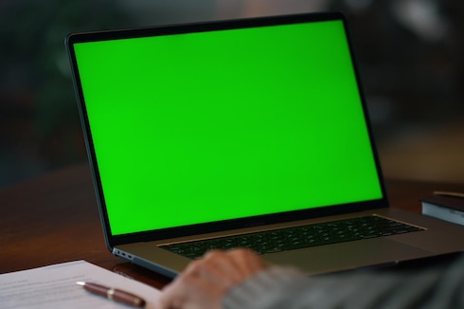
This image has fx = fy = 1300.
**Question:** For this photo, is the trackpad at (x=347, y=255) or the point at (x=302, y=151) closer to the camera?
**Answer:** The trackpad at (x=347, y=255).

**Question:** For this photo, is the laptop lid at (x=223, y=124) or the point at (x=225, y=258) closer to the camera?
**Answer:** The point at (x=225, y=258).

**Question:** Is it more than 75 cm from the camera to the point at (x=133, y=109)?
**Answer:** yes

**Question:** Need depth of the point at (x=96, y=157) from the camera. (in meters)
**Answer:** It's about 1.512 m away.

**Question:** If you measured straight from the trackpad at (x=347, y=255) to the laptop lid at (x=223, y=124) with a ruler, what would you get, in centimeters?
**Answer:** Around 28.3 cm, point to point.

